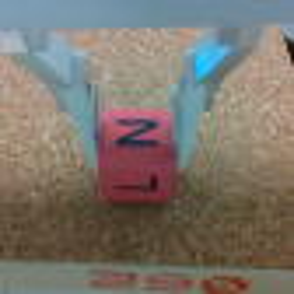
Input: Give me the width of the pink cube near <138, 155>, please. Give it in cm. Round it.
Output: From the image, the width of the pink cube near <138, 155> is estimated at 3 cm.
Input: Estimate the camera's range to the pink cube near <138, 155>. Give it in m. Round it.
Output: The pink cube near <138, 155> has a depth from the camera of 0.17 m.
